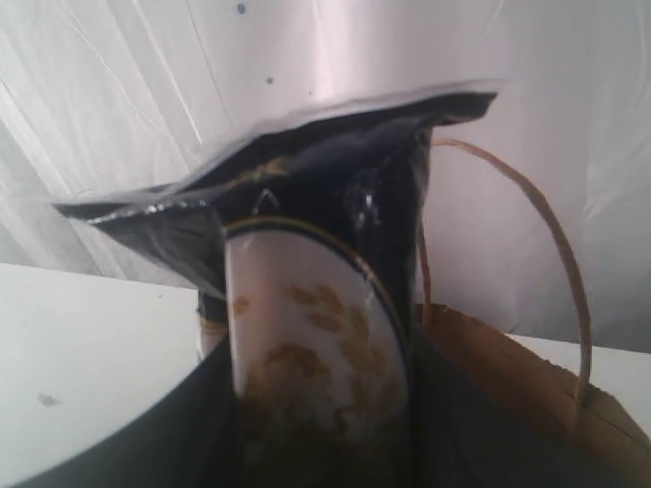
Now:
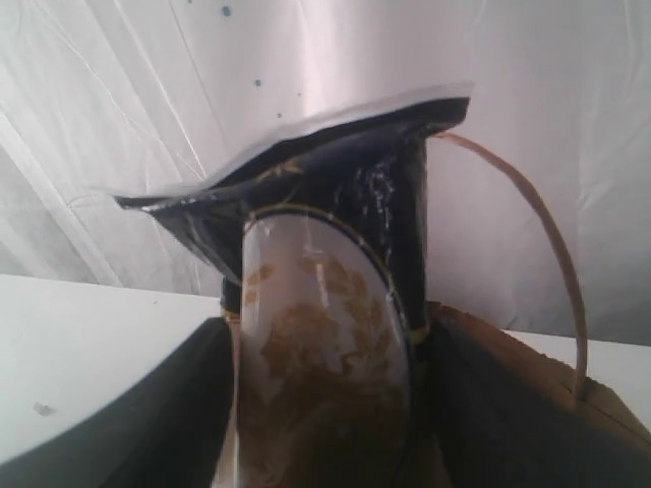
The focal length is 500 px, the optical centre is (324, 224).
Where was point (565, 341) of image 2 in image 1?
[568, 346]
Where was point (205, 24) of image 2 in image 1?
[220, 22]
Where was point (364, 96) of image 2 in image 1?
[376, 97]
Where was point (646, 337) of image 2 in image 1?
[649, 347]
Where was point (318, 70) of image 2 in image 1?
[331, 71]
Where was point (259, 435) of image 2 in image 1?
moved
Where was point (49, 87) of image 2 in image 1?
[62, 79]
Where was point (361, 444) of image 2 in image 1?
moved
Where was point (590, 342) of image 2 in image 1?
[594, 348]
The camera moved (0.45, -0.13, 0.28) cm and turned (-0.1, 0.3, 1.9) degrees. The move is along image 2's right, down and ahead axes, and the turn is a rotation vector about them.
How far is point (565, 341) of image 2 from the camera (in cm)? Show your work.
Match in image 1: (568, 346)
Lens distortion: small
With the camera's turn undone = (568, 346) rotated by (0.1, -0.3, -1.9) degrees = (569, 337)
Disparity in x = 569 − 565 = 4 px, too small to triangulate
Depth ≈ 49.7 cm
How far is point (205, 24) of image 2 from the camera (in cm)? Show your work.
Match in image 1: (220, 22)
Lens distortion: small
With the camera's turn undone = (220, 22) rotated by (0.1, -0.3, -1.9) degrees = (211, 24)
Disparity in x = 211 − 205 = 6 px, too small to triangulate
Depth ≈ 51.7 cm
